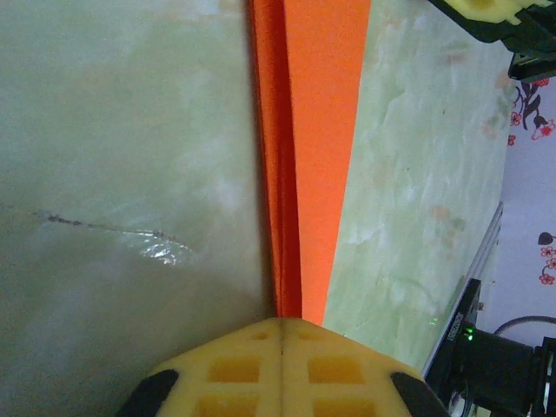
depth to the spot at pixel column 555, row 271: 547 mm
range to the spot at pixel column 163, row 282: 68 mm
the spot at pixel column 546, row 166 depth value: 503 mm
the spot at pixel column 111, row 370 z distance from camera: 62 mm
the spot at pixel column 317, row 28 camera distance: 90 mm
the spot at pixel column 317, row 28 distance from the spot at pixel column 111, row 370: 92 mm
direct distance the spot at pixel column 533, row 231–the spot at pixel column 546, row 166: 110 mm
